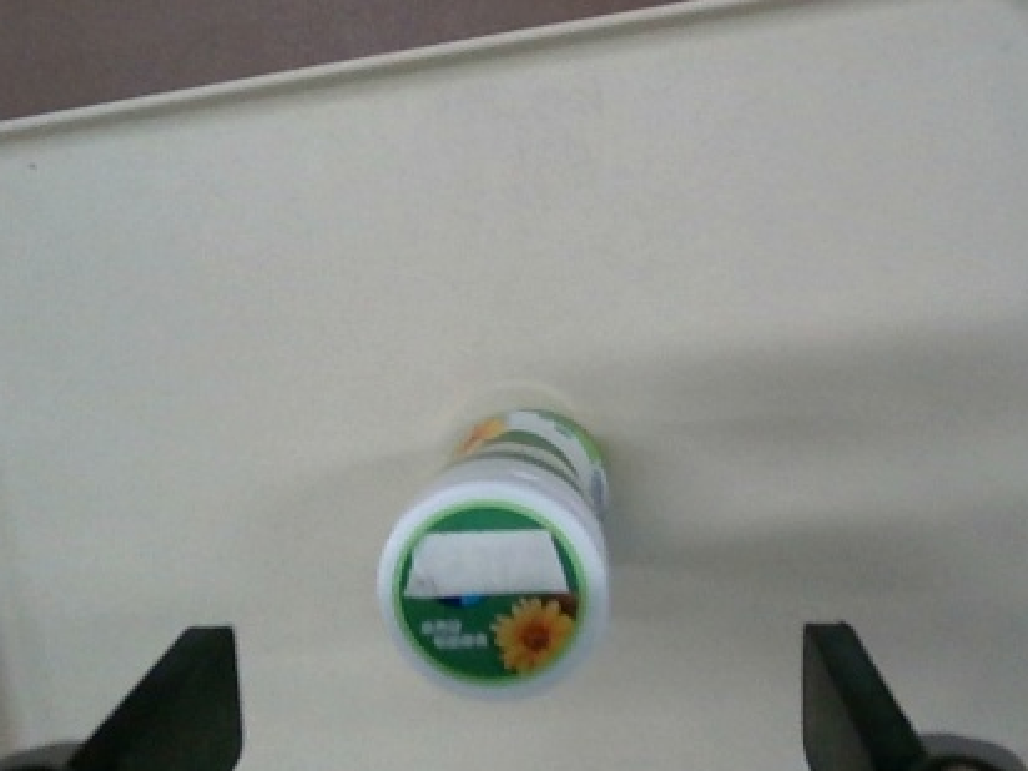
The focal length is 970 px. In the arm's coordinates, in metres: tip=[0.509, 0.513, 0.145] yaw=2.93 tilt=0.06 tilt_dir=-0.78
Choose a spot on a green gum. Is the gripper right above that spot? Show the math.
Green gum: pixel (500, 575)
Spot straight below the gripper: (561, 501)
Offset right in the image ≈ -0.015 m
Offset up in the image ≈ -0.017 m
Image right, in the arm's axes = (cos(yaw), sin(yaw)) = (cos(2.93), sin(2.93)) = (-0.978, 0.210)
Image up, in the arm's axes = (-sin(yaw), cos(yaw)) = (-0.210, -0.978)
Move = offset right × image right + offset up × image up = -0.015 × (-0.978, 0.210) + (-0.017) × (-0.210, -0.978) = (0.018, 0.013) m
New position = tip + move = (0.509, 0.513) + (0.018, 0.013) = (0.527, 0.526) m
Length of the move = √(0.018² + 0.013²) = 0.022 m
Lined up (within 0.02 m)? 0.022 ≥ 0.02, so no
